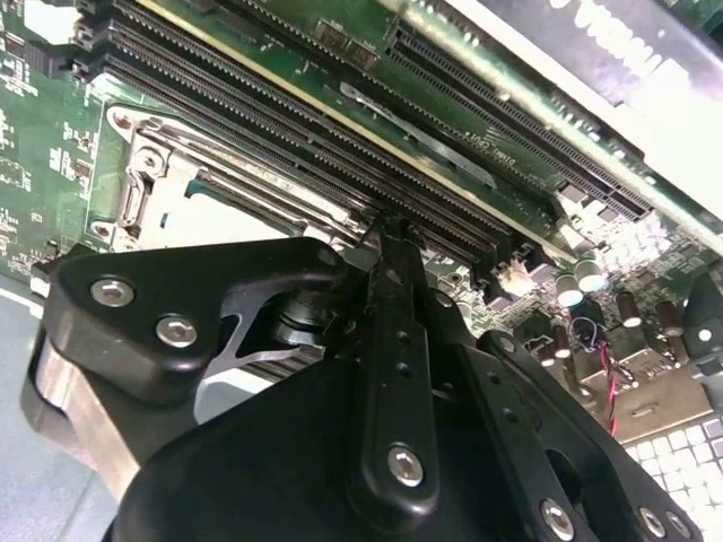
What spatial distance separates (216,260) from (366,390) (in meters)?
0.040

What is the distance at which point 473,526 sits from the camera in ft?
0.212

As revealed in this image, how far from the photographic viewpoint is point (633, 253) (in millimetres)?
152

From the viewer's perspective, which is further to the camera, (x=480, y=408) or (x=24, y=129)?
(x=24, y=129)

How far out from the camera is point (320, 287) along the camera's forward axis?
0.345 ft

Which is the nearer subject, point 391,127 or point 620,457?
point 620,457

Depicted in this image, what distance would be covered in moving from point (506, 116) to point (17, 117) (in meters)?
0.153

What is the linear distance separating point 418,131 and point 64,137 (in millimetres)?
119

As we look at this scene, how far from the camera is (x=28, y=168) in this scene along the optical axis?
16.0cm

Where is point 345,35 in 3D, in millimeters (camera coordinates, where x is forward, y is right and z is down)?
(115, -4, -60)

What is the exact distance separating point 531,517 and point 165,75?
135mm

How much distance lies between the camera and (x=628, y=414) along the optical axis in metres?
0.173

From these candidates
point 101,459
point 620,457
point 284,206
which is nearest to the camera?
point 101,459

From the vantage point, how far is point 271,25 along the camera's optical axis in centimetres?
11.4

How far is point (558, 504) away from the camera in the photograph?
66 mm

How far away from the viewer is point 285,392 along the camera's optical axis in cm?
7.4

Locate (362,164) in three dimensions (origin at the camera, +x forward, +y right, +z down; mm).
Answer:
(138, 1, -32)

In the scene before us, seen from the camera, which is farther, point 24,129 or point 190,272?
point 24,129

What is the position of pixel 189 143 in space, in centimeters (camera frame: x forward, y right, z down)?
(14.0, -5.3, -3.9)

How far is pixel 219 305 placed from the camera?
79mm

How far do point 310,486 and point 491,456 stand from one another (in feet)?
0.100

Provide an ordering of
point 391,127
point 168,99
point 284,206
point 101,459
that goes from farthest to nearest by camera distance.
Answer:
1. point 284,206
2. point 168,99
3. point 391,127
4. point 101,459

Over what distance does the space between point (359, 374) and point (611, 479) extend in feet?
0.163
